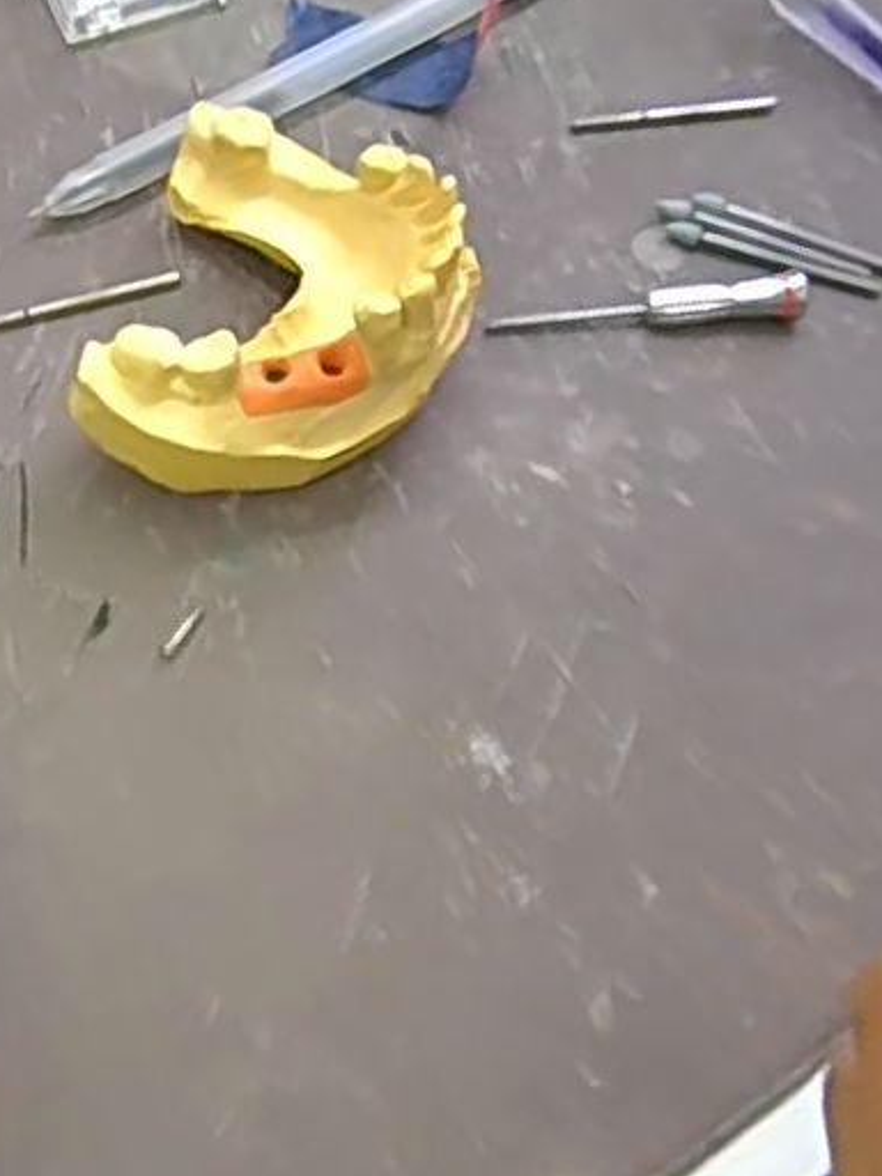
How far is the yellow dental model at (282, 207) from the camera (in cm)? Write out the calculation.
Edge pixels: (386, 141), (223, 493)
Physical size ≈ 6.7 cm
Size in pixels = sqrt((386 - 223)^2 + (493 - 141)^2) = 388 px
Focal length ≈ 1500 px
Depth = focal length * physical size / size in pixels = 1500 * 6.7 / 388 = 25.9 cm
